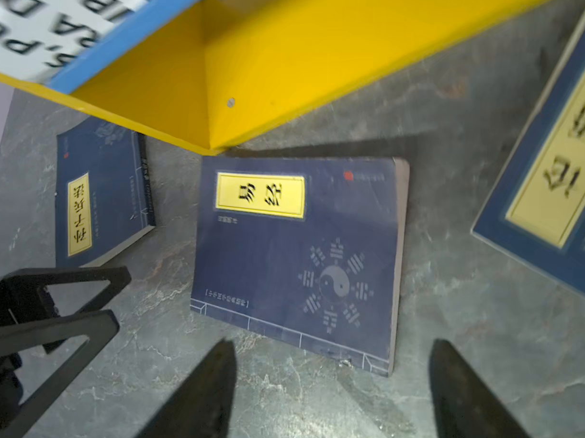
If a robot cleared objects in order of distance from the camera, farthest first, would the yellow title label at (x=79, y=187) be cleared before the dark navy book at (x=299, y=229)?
yes
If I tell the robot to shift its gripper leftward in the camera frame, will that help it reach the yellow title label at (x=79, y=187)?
yes
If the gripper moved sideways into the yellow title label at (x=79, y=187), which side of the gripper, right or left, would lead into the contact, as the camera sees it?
left
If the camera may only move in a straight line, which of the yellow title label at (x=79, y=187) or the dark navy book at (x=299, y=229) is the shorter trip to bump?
the dark navy book
